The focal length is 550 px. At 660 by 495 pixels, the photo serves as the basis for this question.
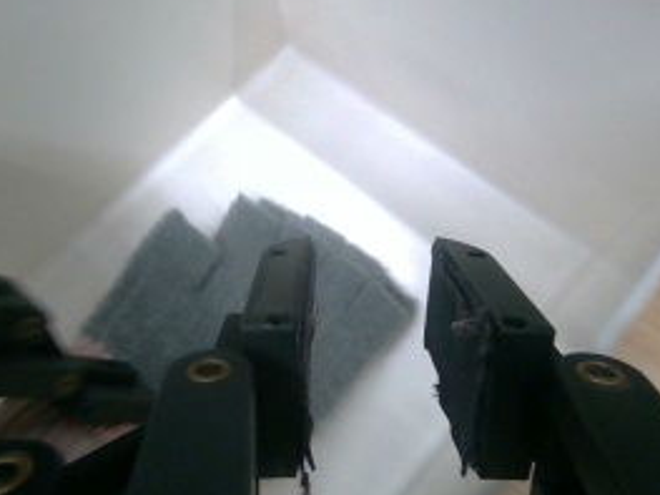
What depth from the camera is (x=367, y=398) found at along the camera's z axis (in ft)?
0.791

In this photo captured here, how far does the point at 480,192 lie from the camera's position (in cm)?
27.6

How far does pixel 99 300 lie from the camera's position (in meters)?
0.263

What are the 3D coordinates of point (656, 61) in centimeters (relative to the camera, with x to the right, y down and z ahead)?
(10.1, -5.7, 17.1)

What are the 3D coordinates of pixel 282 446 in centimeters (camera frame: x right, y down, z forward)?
(-0.7, 2.8, 7.6)

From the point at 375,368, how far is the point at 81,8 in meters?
0.191

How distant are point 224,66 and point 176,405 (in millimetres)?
259

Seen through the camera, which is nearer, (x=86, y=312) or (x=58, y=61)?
(x=58, y=61)

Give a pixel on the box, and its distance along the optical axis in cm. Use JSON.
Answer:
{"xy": [540, 84], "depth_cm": 21.1}

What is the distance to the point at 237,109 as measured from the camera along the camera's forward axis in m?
0.305

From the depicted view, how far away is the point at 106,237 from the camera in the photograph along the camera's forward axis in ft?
0.909

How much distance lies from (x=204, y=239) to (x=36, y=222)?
78 mm

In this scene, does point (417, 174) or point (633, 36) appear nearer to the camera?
point (633, 36)

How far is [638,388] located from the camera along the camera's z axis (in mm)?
66

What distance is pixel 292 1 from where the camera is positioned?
0.283 meters

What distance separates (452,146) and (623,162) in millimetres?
86

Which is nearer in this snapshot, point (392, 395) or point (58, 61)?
point (58, 61)

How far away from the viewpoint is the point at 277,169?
28.7cm
